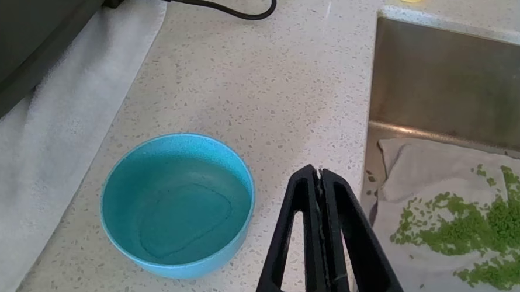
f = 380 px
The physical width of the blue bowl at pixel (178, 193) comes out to 11.2 cm.
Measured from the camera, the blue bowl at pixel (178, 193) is 32.0 cm away.
